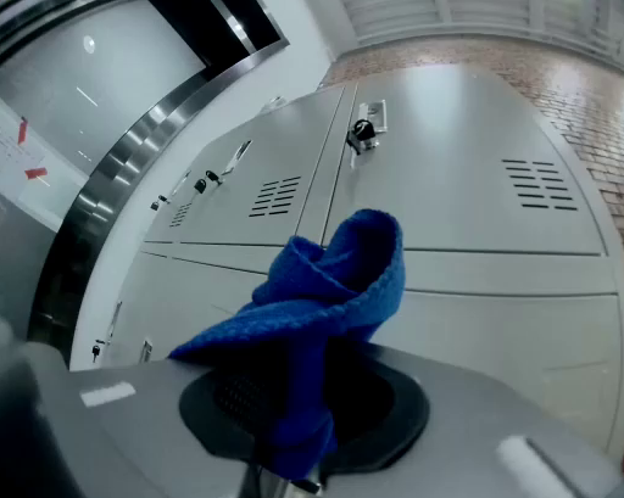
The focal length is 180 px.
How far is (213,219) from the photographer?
27.9cm

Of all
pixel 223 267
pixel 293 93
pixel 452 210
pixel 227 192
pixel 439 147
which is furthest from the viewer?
pixel 293 93

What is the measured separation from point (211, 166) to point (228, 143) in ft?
0.327

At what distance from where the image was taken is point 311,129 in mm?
285

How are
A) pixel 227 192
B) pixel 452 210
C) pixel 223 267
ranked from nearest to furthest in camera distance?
pixel 452 210
pixel 223 267
pixel 227 192

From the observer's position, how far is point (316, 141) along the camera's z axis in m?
0.257

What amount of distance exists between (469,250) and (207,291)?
0.263 metres

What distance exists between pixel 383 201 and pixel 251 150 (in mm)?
322

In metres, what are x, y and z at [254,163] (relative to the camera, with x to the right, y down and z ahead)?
(-0.107, -0.158, 0.313)

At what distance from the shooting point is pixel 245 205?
0.255 m

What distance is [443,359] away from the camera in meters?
0.089

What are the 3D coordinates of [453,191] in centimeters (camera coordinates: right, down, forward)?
(12.2, -4.8, 13.1)

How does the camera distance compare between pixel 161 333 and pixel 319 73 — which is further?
pixel 319 73

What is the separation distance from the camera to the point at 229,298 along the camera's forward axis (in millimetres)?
184

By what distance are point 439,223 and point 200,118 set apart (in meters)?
0.948

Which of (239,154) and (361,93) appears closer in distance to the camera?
(361,93)

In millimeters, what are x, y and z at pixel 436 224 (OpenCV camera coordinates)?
(97, -18, 127)

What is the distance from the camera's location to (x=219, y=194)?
1.042 feet

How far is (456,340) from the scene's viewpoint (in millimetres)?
90

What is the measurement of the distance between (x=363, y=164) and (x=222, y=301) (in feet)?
0.715

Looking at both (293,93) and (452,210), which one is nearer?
(452,210)

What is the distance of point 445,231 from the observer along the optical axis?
0.122m

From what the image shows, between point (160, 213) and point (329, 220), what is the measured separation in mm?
593
